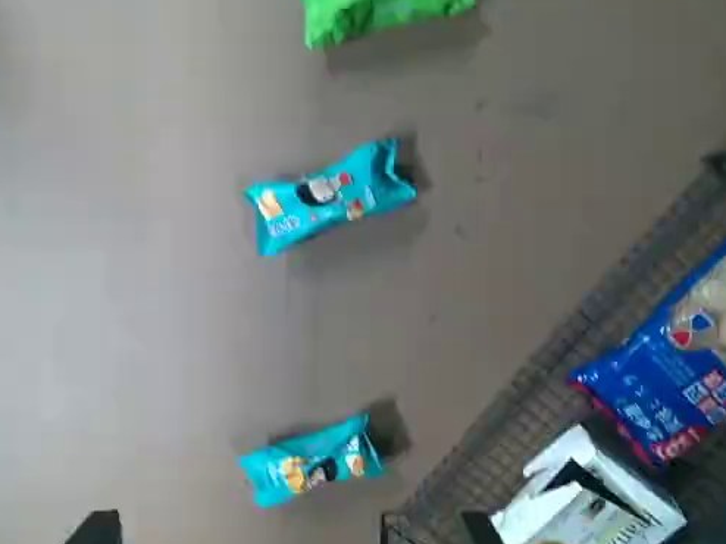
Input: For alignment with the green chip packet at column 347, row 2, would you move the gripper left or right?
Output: Right.
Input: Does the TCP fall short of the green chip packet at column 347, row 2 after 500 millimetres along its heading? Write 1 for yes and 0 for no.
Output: 0
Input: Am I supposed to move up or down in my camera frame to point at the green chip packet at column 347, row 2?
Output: Up.
